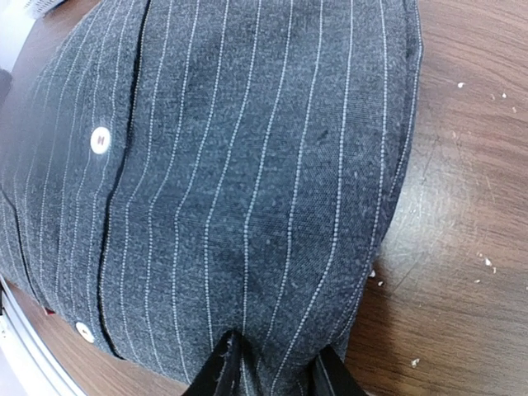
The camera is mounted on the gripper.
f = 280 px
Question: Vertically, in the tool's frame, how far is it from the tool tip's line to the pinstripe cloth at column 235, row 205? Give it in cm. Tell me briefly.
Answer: 4.6 cm up relative to the gripper axis.

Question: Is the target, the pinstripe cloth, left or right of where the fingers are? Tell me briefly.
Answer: Left, judging by the image.

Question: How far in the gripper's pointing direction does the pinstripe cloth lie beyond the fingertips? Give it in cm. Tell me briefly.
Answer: Looks like 2.3 cm.

